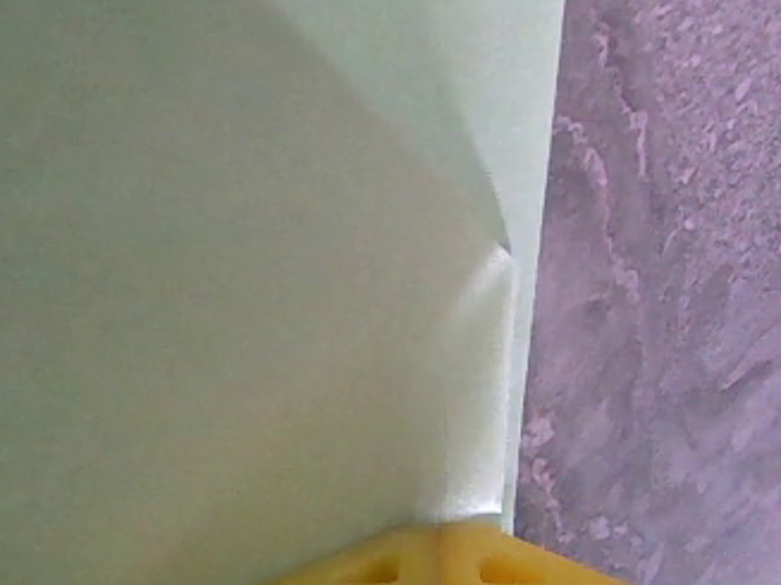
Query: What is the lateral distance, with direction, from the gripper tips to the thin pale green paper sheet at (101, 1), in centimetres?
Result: 1.8 centimetres left to line up with the thin pale green paper sheet at (101, 1).
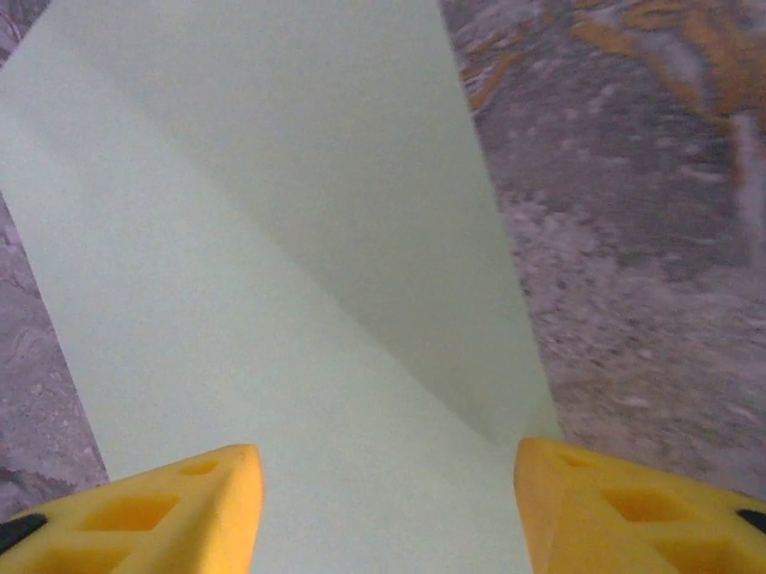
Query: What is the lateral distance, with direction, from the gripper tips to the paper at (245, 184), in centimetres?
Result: 3.6 centimetres left to line up with the paper at (245, 184).
